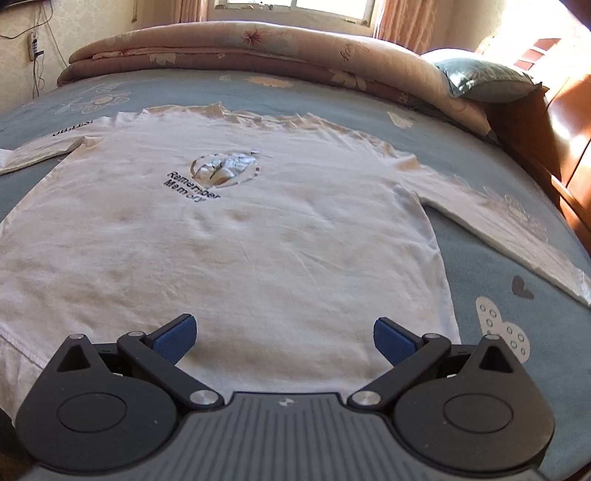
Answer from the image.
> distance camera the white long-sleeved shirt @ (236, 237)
From the viewpoint of this photo, the white long-sleeved shirt @ (236, 237) is 21.9 cm away.
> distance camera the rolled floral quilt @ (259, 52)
From the viewpoint of this photo, the rolled floral quilt @ (259, 52) is 78.2 cm away.
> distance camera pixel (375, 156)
From the viewpoint of this photo, pixel (375, 156) is 37.7 cm away.
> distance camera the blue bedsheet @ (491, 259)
From the viewpoint of this photo, the blue bedsheet @ (491, 259) is 25.3 cm away.
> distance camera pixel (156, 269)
From the viewpoint of this photo, pixel (156, 269) is 18.6 cm away.
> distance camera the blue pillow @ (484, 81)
From the viewpoint of this photo, the blue pillow @ (484, 81) is 61.7 cm away.
